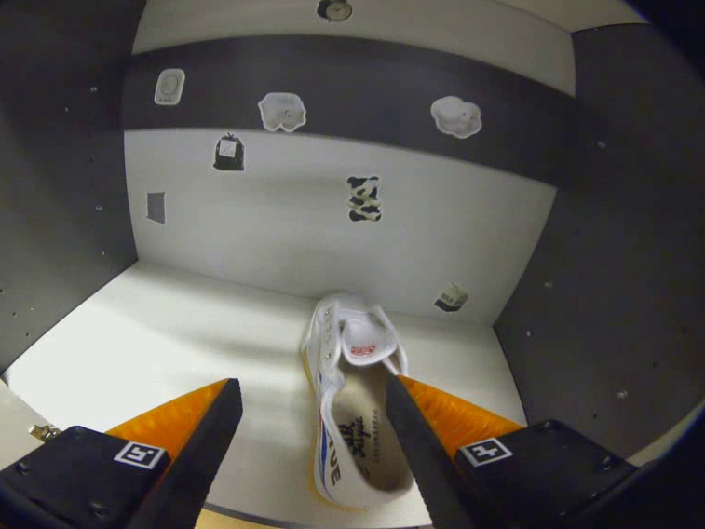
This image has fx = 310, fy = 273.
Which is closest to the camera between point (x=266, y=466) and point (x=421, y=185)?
Point (x=266, y=466) is in front.
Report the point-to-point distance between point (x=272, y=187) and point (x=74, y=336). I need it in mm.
Around 278 mm.
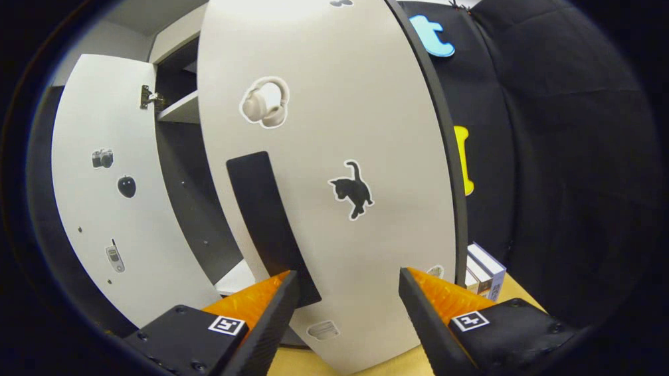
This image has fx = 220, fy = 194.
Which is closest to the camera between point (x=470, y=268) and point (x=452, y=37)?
Point (x=470, y=268) is in front.
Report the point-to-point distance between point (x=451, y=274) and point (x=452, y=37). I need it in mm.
Around 1039 mm.
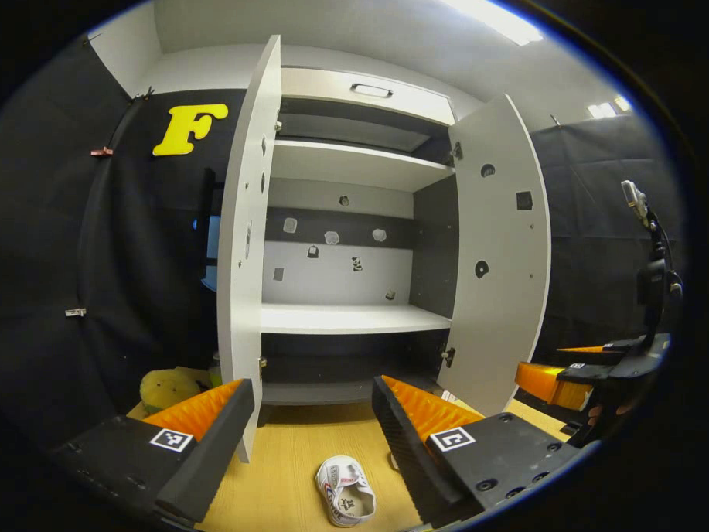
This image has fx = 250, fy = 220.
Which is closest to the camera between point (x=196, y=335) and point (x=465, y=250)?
Point (x=465, y=250) is in front.
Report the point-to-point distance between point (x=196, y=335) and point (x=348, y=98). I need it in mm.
Around 981 mm.
